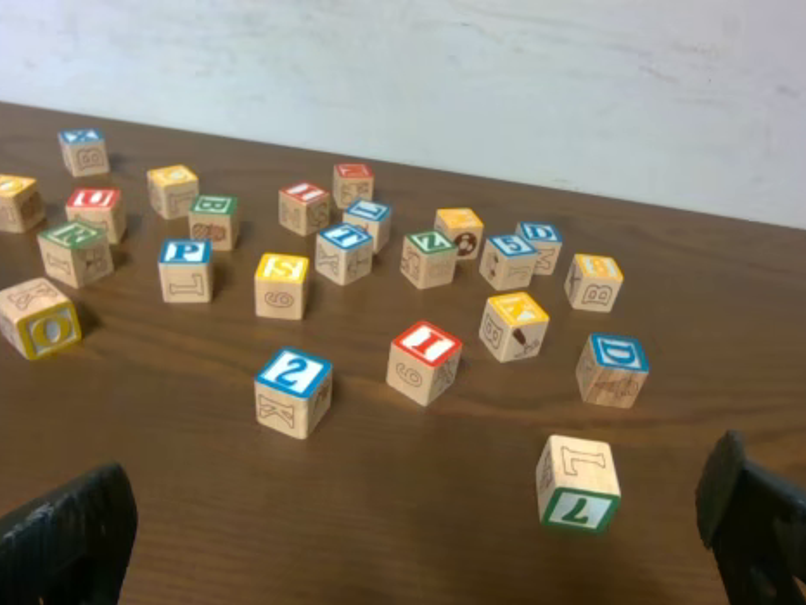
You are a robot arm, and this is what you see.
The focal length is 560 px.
Input: With x set to the yellow-faced cube at (33, 310)'s center column, would img[:, x:] contain the block at (296, 377)'s center?
Output: yes
Input: To tow the yellow-faced cube at (33, 310) over to the block at (296, 377), which way should the robot drag it, right or left?
Output: right
